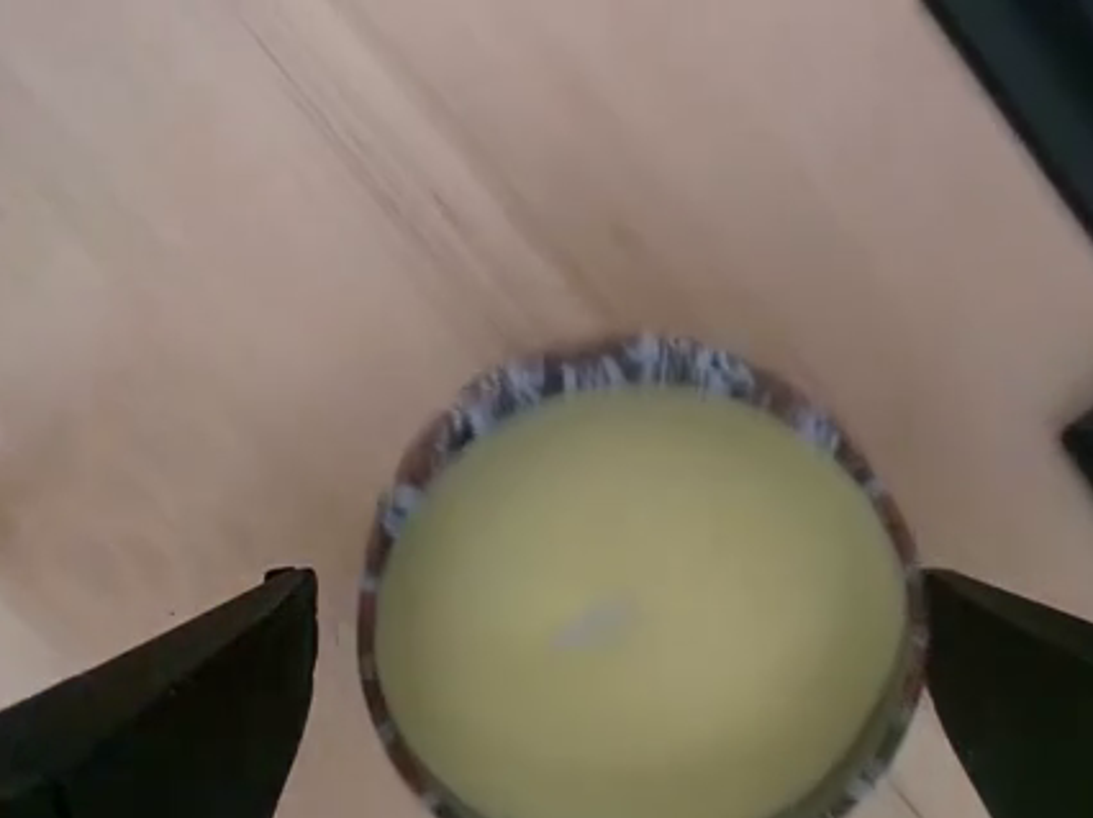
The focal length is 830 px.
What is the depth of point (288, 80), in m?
0.11
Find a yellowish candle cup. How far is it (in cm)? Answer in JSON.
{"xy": [637, 619], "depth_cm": 9.0}
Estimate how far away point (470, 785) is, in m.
0.09
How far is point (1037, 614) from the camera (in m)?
0.09
